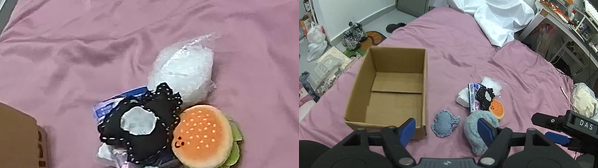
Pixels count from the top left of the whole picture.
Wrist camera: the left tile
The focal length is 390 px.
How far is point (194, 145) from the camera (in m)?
0.29
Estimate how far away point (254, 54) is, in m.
0.33
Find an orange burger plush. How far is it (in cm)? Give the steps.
Pixel: (204, 141)
Edge pixels: (182, 113), (229, 167)
Size in the image = √((229 − 182)² + (167 − 113)²) = 72 px
Real size ≈ 5.7 cm
Distance from the camera = focal length × real size ÷ size in the image = 390 × 5.7 ÷ 72 = 30.9 cm
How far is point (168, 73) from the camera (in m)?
0.32
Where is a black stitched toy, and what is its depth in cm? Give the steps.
Pixel: (138, 129)
Edge pixels: (123, 147), (172, 90)
Size in the image = √((172 − 123)² + (147 − 90)²) = 75 px
Real size ≈ 6.1 cm
Distance from the camera = focal length × real size ÷ size in the image = 390 × 6.1 ÷ 75 = 31.7 cm
